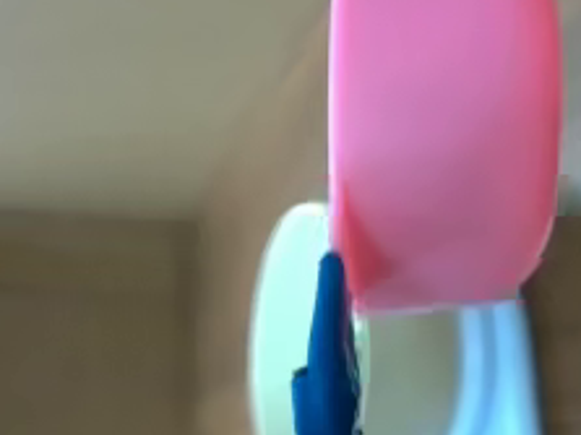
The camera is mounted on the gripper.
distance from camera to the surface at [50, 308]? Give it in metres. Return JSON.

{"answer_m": 1.184}

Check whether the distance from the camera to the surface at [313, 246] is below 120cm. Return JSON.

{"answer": true}

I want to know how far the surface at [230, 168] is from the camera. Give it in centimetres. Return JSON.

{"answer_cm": 104.1}

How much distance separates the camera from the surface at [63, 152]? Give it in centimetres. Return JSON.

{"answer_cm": 102.5}

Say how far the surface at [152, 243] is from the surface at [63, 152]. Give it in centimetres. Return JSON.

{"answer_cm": 26.0}

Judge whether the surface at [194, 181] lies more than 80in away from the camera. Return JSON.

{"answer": false}

